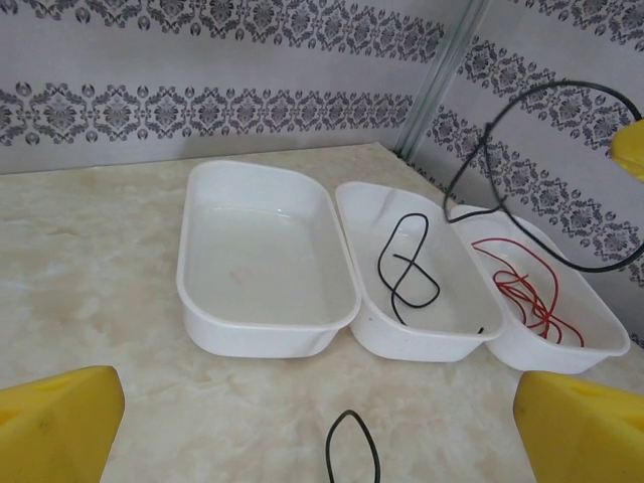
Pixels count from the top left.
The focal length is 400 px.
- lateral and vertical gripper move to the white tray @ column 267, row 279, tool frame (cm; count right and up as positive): (-5.6, -15.2)
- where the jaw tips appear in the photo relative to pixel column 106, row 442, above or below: above
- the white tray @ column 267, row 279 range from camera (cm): 43.3
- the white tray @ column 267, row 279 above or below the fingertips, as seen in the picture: above
